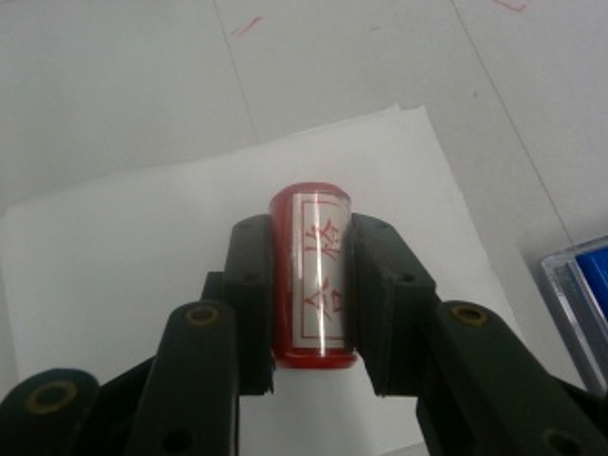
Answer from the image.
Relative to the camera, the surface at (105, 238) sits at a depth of 5 in.
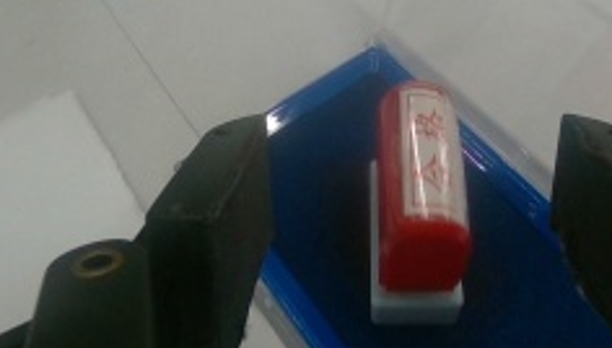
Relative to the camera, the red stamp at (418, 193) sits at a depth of 5 in.
